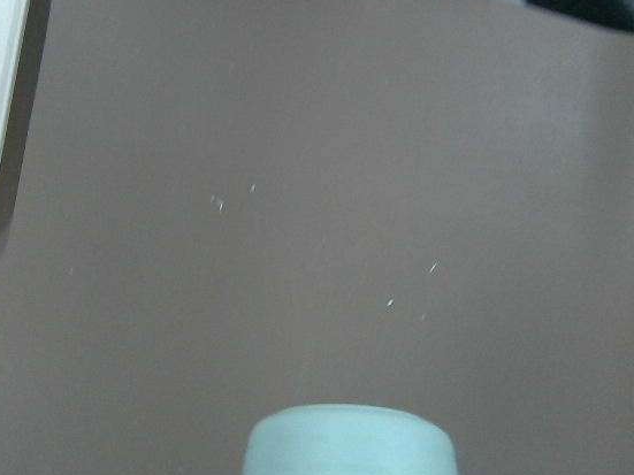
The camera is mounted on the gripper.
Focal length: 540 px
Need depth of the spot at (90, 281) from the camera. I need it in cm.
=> 36.8 cm.
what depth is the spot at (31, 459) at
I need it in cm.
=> 36.1 cm.
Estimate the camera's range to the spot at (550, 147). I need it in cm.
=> 41.6 cm.
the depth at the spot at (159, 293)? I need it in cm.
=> 37.5 cm.
